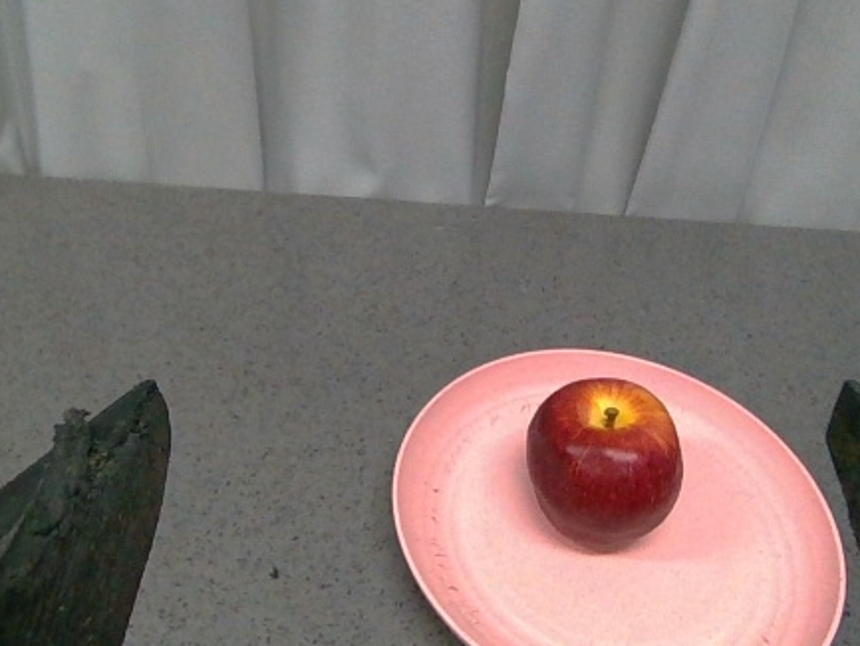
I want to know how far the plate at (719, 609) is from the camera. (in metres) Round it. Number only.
0.38
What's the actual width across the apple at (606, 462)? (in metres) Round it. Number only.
0.07
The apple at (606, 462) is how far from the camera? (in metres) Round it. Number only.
0.37
